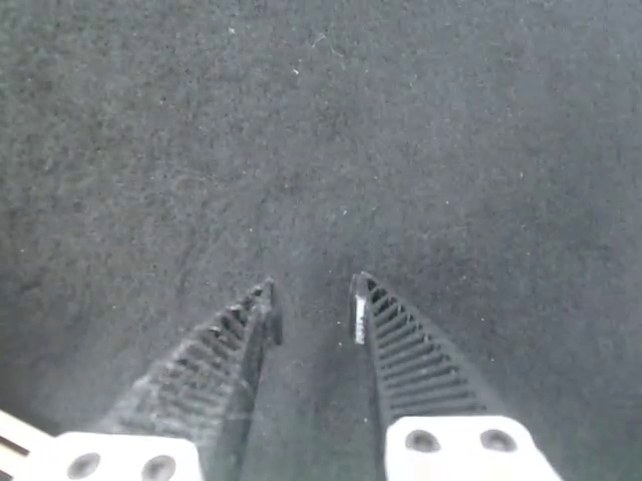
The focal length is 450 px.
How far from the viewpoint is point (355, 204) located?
0.156 m

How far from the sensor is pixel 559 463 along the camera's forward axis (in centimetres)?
15.4

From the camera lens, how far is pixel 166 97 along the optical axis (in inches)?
6.09

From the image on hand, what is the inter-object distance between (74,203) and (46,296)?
1.23 inches

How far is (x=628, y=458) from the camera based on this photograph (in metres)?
0.155

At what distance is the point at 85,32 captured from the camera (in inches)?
6.10

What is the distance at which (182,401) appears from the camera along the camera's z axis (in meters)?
0.088

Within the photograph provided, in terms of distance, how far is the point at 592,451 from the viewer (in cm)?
15.5

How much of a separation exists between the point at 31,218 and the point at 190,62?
7.4 centimetres

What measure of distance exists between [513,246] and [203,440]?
0.407ft

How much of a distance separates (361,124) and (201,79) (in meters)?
0.057

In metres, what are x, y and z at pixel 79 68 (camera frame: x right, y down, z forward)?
(-0.079, -0.056, 0.154)

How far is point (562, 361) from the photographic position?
0.158 meters

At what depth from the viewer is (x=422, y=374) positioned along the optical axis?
96mm

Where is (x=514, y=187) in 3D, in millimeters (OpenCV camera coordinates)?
(70, -16, 160)

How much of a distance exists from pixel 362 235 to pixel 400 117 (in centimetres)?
4.3

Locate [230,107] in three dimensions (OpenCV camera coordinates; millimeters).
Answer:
(-29, -43, 156)

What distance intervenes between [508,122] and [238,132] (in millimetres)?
94
